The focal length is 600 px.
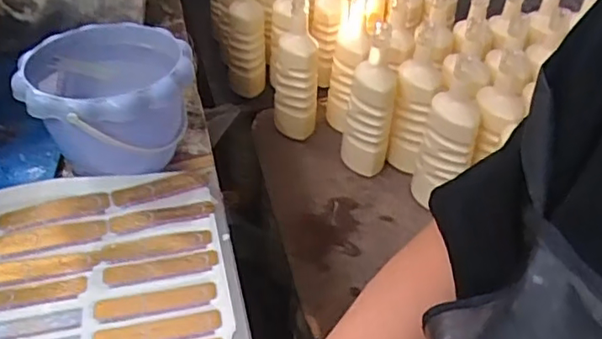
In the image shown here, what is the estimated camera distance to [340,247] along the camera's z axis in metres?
0.898

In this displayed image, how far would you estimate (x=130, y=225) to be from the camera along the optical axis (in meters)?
0.530

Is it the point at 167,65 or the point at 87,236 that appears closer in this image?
the point at 87,236

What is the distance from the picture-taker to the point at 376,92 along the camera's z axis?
96.2 cm

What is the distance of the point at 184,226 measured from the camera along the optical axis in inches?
21.06

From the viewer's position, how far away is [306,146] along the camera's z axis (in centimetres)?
112.5

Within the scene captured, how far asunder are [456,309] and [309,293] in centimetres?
53.0

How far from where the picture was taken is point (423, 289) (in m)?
0.339

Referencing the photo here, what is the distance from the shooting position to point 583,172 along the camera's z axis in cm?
24.2

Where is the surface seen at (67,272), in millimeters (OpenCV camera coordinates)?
(-191, 85, 490)

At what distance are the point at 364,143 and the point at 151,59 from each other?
1.575 feet

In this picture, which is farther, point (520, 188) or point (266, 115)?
point (266, 115)

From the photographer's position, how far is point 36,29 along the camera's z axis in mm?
747

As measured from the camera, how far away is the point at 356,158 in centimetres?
103.2

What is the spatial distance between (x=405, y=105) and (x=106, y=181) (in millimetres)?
570

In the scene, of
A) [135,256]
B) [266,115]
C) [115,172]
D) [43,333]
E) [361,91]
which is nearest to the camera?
[43,333]

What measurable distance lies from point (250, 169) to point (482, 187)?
92.0 centimetres

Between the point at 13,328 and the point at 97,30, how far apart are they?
295mm

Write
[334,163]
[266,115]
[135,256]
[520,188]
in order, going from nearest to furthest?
[520,188] < [135,256] < [334,163] < [266,115]

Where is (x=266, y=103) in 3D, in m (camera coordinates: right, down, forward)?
(-0.072, -0.140, 1.253)

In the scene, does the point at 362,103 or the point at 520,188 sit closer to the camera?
the point at 520,188

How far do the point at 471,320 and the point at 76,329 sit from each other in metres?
0.305

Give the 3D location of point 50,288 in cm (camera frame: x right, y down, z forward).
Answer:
(-20.0, 9.5, 47.7)
